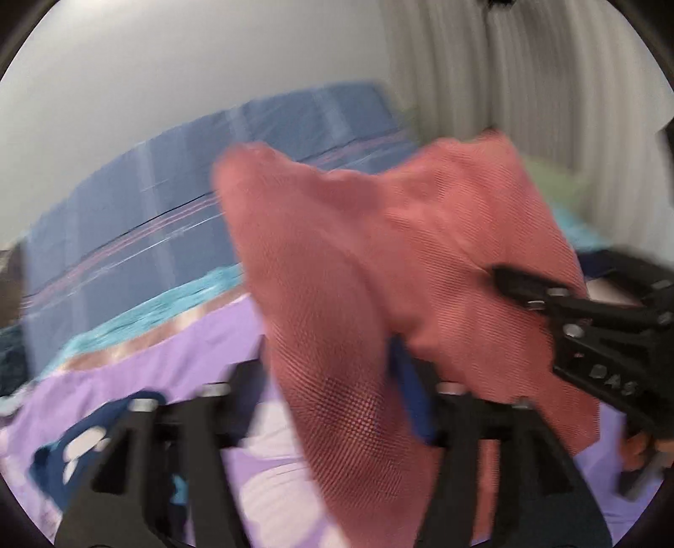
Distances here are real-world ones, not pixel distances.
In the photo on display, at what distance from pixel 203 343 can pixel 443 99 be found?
126.4 cm

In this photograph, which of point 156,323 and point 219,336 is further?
point 156,323

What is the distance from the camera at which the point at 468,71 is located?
2.359 feet

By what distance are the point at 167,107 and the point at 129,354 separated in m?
0.778

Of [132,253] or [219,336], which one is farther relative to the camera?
[132,253]

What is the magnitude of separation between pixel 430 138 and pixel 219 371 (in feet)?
4.191

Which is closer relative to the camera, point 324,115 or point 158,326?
point 158,326

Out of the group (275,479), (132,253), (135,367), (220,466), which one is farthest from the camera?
(132,253)

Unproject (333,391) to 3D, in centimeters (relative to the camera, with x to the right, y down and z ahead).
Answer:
(0.0, 4.2, 8.7)

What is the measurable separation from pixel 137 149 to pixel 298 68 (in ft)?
2.234

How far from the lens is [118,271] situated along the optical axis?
494 millimetres

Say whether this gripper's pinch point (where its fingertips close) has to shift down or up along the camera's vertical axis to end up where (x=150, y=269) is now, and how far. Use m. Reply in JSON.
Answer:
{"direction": "up", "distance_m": 0.046}

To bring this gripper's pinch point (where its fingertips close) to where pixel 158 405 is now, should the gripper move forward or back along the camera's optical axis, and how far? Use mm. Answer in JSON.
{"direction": "back", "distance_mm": 70}

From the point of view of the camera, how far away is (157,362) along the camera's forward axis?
359 mm

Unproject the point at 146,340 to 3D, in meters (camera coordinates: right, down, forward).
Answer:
(-0.383, 0.135, 0.418)

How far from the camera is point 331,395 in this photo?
0.086 meters

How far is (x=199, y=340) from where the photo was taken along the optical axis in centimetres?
38.8

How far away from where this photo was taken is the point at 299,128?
2.414 feet

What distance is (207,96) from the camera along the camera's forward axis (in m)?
0.669

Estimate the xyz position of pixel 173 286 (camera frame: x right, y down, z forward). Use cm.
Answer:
(-38.9, 3.1, 54.2)

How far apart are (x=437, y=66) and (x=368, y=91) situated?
398mm

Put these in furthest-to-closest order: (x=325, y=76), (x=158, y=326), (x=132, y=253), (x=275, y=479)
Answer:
(x=325, y=76) → (x=132, y=253) → (x=158, y=326) → (x=275, y=479)

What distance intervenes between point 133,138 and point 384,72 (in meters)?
1.155

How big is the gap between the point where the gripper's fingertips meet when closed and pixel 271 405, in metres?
0.167

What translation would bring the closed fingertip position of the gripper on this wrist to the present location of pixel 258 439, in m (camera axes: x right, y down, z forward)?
(-0.074, 0.125, 0.077)

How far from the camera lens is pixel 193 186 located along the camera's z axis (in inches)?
23.80

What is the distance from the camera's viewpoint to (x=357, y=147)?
78.5cm
